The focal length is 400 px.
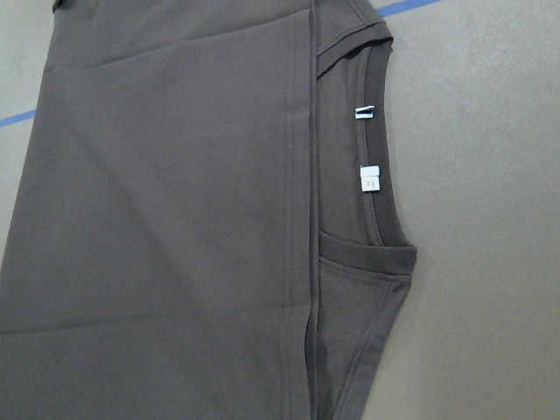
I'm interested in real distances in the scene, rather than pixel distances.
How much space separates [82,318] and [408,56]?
1.122 feet

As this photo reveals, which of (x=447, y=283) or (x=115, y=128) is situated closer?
(x=447, y=283)

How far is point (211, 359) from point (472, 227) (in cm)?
20.2

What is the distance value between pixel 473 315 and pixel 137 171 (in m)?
0.29

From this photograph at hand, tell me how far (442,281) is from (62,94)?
0.43 meters

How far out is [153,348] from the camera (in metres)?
0.31

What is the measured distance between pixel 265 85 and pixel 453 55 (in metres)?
0.15

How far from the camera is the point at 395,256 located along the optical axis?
26.7 cm

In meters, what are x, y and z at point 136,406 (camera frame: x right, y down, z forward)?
(-0.108, 0.148, 0.302)

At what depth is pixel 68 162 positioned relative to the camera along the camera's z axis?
0.41m

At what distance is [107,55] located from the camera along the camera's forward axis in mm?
440

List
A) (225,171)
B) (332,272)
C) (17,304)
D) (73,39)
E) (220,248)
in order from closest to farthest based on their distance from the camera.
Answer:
1. (332,272)
2. (220,248)
3. (225,171)
4. (17,304)
5. (73,39)

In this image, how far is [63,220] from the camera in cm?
38.6

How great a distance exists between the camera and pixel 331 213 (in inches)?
11.66

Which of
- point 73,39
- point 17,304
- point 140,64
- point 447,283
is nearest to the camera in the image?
point 447,283

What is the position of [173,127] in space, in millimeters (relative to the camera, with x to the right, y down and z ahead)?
(-99, -75, 374)

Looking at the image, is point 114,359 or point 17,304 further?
point 17,304

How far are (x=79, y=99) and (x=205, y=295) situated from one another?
270 millimetres

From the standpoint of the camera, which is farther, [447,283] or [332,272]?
[332,272]

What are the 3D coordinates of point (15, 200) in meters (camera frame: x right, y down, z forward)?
(-0.275, -0.008, 0.417)

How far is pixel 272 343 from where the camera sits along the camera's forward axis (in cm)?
28.1

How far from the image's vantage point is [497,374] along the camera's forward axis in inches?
9.15

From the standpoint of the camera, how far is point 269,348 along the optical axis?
28.0 cm
